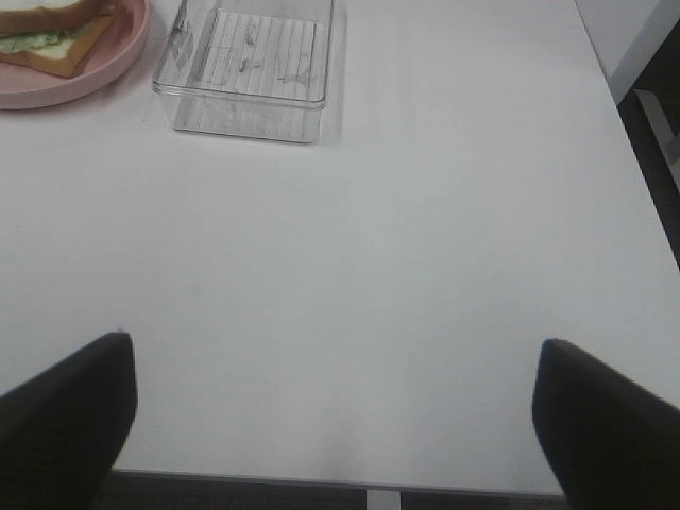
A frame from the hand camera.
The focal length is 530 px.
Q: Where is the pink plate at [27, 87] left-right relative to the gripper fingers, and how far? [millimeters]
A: About 250 millimeters left.
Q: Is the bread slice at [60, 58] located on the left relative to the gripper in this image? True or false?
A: true
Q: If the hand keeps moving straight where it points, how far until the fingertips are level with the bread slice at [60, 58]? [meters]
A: The bread slice at [60, 58] is 0.362 meters ahead.
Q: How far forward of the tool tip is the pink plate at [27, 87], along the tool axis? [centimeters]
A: Something like 35.9 centimeters.
